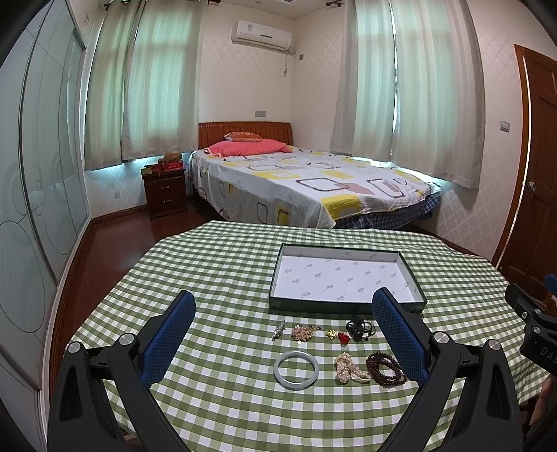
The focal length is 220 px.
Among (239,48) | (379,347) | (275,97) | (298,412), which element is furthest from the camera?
(275,97)

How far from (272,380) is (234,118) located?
2.877 meters

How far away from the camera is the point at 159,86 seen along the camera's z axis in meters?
1.821

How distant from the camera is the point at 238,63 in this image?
226.9 cm

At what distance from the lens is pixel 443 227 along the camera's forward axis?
1.586m

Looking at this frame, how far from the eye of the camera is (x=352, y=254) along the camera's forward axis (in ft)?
1.868

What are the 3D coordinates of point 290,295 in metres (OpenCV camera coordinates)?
(0.025, 0.147, 0.450)

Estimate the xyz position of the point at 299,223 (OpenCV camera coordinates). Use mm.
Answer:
(91, -11, 928)

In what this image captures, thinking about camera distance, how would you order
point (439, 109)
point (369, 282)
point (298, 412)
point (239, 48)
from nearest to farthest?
point (298, 412)
point (369, 282)
point (439, 109)
point (239, 48)

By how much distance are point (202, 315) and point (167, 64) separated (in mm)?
2667

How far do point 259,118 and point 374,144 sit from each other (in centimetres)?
161.8

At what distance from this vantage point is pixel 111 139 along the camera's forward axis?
168.5cm

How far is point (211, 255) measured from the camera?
1.923 ft

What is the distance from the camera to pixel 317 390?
0.825ft

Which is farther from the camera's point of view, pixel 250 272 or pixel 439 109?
pixel 439 109

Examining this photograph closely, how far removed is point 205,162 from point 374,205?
1563 mm

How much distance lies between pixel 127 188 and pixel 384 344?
2.693 meters

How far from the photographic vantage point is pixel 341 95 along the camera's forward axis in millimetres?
2042

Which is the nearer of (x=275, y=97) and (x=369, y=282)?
(x=369, y=282)

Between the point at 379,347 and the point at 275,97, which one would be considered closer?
the point at 379,347

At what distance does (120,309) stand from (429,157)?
2.110 meters

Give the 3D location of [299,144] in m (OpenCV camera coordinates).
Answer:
(0.292, -1.162, 2.987)

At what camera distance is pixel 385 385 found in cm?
24.1
